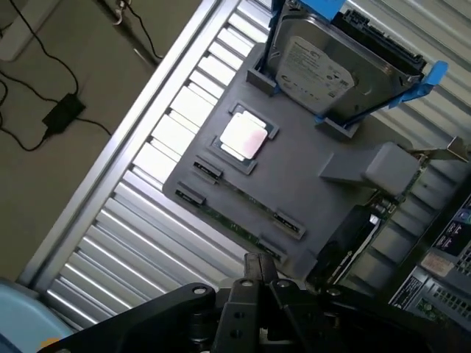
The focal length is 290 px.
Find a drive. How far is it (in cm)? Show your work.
Location: (331, 66)
Endpoints: (278, 23), (389, 100)
Size in pixels = sqrt((389 - 278)^2 + (100 - 23)^2) = 135 px
Real size ≈ 9.8 cm
Distance = focal length * real size / size in pixels = 290 * 9.8 / 135 = 21.1 cm
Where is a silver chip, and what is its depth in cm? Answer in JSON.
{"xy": [244, 137], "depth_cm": 31.6}
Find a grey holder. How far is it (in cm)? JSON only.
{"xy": [309, 177], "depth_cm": 33.0}
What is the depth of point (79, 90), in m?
1.200
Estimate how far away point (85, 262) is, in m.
0.349
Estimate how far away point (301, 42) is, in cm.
21.0
